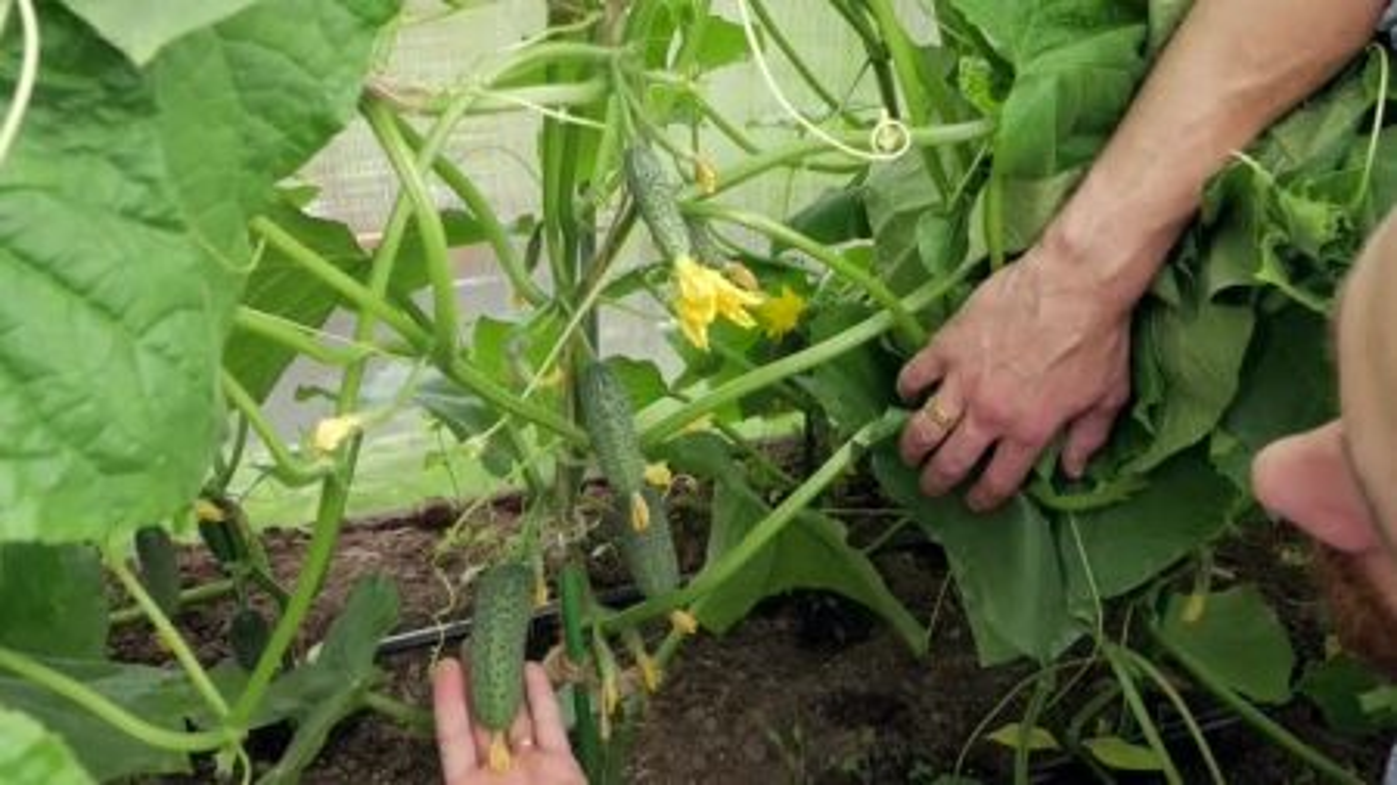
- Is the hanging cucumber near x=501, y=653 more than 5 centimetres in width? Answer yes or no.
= no
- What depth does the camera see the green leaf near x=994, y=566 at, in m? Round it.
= 1.47
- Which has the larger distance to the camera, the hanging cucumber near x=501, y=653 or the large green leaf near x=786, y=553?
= large green leaf
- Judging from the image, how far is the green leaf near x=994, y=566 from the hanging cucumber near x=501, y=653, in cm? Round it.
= 29
